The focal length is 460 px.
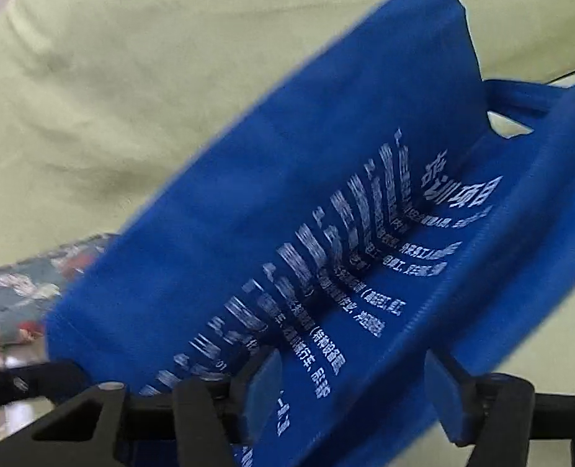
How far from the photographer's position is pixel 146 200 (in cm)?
62.7

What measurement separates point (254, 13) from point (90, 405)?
0.442 meters

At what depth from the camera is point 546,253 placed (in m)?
0.209

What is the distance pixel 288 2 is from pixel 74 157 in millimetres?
374

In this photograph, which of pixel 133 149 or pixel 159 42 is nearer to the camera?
pixel 159 42

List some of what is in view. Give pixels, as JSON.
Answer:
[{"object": "shopping bag", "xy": [312, 219]}]

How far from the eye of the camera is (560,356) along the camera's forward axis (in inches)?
6.89

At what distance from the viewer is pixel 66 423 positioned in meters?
0.076

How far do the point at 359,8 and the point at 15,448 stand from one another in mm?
447

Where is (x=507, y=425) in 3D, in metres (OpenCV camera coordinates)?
(0.037, 0.033, 0.068)

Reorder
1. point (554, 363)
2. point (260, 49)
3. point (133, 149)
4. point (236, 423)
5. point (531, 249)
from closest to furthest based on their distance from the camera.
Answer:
point (236, 423)
point (554, 363)
point (531, 249)
point (260, 49)
point (133, 149)

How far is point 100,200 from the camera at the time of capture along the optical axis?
0.645 metres

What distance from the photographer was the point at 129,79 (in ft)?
1.692

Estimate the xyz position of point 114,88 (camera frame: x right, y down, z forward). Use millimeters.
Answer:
(-221, -180, 529)

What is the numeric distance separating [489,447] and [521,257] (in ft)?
0.573

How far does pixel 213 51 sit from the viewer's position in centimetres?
47.1

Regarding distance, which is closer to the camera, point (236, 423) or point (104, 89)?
point (236, 423)

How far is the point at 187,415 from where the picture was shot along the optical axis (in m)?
0.080
